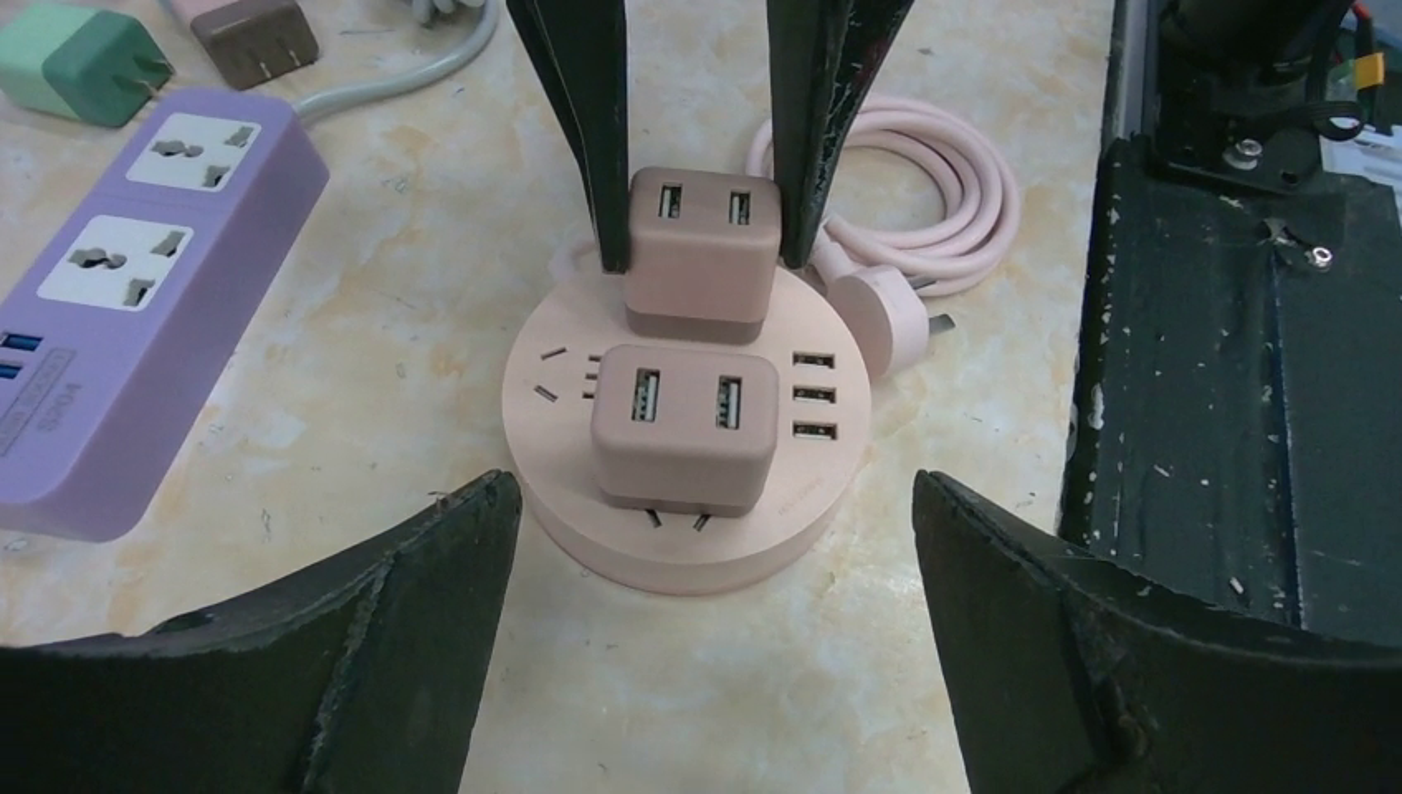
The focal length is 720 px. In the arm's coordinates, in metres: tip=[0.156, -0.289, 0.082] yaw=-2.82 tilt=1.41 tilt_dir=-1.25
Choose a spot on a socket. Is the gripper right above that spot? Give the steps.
Socket: pixel (663, 553)
Spot straight below the gripper: (712, 560)
Error right in the image ≈ -0.012 m
Error up in the image ≈ 0.001 m
Image right, in the arm's axes = (cos(yaw), sin(yaw)) = (cos(-2.82), sin(-2.82)) = (-0.949, -0.316)
Image up, in the arm's axes = (-sin(yaw), cos(yaw)) = (0.316, -0.949)
Move = error right * image right + error up * image up = -0.012 * (-0.949, -0.316) + 0.001 * (0.316, -0.949) = (0.012, 0.003) m
Target = tip + move = (0.156, -0.289) + (0.012, 0.003) = (0.168, -0.286) m
Length of the move = sqrt(0.012^2 + 0.003^2) = 0.012 m
Lined up (within 0.02 m)? 0.012 < 0.02, so yes
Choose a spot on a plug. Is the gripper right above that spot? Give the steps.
Plug: pixel (703, 215)
Spot straight below the gripper: (712, 560)
Error right in the image ≈ -0.003 m
Error up in the image ≈ 0.071 m
Image right, in the arm's axes = (cos(yaw), sin(yaw)) = (cos(-2.82), sin(-2.82)) = (-0.949, -0.316)
Image up, in the arm's axes = (-sin(yaw), cos(yaw)) = (0.316, -0.949)
Move = error right * image right + error up * image up = -0.003 * (-0.949, -0.316) + 0.071 * (0.316, -0.949) = (0.025, -0.066) m
Target = tip + move = (0.156, -0.289) + (0.025, -0.066) = (0.181, -0.355) m
Length of the move = sqrt(0.025^2 + (-0.066)^2) = 0.071 m
Lined up (within 0.02 m)? 0.071 >= 0.02, so no
